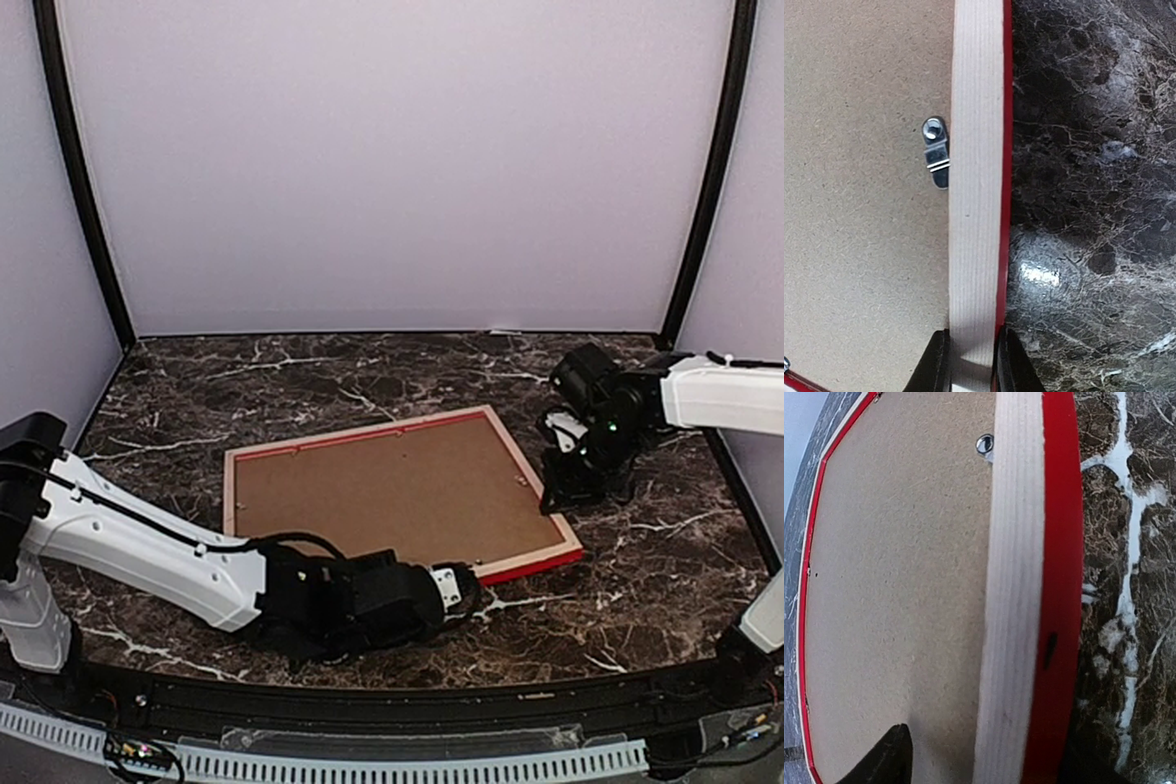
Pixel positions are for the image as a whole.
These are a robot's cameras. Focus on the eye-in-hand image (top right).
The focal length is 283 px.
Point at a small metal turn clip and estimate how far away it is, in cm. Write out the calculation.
Location: (935, 152)
Opposite edges: (933, 116), (941, 189)
Apparent size = √((941 - 933)² + (189 - 116)²) = 73 px
True size ≈ 3.1 cm
Depth = focal length · true size / apparent size = 283 · 3.1 / 73 = 12.0 cm
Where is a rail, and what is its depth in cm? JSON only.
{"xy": [976, 165], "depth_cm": 7.4}
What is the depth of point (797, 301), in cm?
15.6
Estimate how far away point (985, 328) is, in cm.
8.3
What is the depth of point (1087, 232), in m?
0.129
